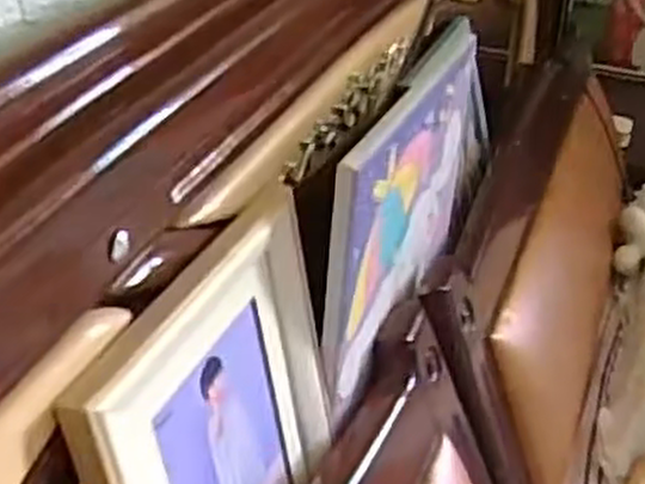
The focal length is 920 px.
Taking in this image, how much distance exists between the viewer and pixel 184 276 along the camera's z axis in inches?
21.28

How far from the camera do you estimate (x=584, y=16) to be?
175.6cm

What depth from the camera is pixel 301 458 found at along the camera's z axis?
2.246 feet

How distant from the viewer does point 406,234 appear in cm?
76.9

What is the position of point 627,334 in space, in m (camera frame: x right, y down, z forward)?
(0.414, 0.126, 1.219)

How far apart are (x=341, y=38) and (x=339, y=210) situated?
16.2cm

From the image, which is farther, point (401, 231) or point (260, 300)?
point (401, 231)

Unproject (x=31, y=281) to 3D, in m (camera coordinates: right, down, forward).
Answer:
(-0.126, 0.017, 0.427)

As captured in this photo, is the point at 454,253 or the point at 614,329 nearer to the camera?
the point at 454,253

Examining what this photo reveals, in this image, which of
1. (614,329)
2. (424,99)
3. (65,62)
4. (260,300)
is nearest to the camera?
(65,62)

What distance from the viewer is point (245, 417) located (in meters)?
0.617

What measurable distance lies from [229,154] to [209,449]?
7.05 inches

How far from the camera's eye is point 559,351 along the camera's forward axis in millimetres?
1014

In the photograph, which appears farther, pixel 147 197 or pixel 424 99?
pixel 424 99

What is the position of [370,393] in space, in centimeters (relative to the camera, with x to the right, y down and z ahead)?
(4.0, 12.1, 74.3)

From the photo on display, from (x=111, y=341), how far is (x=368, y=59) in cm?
37.4

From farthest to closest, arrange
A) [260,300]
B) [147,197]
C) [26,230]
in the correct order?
[260,300], [147,197], [26,230]

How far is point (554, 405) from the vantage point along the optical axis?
1.006 meters

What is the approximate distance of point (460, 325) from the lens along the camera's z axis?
0.837 metres

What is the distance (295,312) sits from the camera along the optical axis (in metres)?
0.649

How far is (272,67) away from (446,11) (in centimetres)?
45.0

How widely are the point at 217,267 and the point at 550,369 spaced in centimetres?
55.5

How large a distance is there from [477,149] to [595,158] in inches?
10.86
